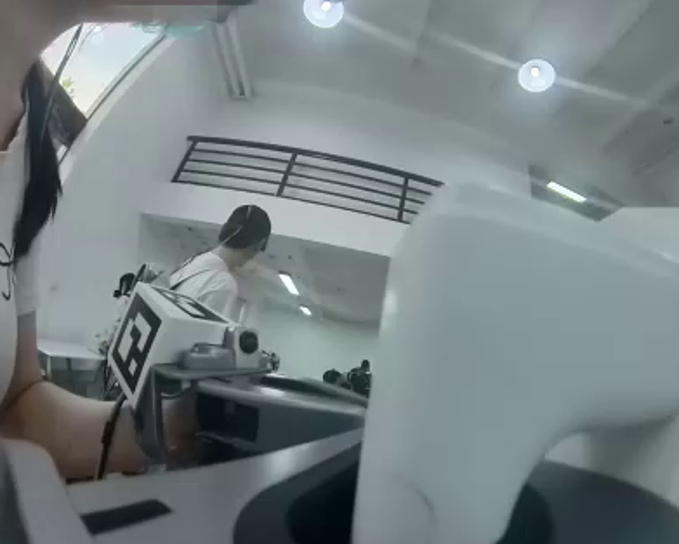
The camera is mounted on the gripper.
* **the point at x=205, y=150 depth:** 3.27 m
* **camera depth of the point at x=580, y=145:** 2.88 m
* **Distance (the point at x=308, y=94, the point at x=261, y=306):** 3.98 m
